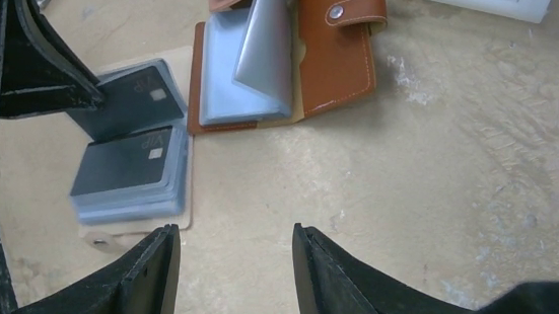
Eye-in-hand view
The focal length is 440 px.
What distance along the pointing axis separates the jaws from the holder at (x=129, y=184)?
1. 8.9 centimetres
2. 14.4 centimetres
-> 2
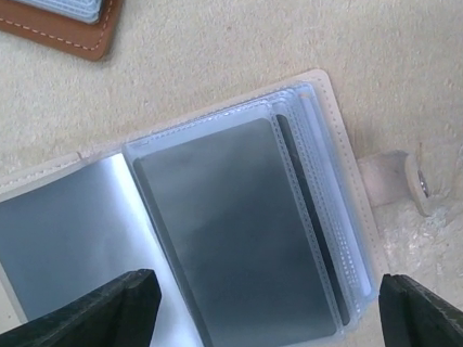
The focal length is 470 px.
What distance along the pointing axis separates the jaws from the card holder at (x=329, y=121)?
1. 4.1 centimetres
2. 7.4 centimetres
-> 2
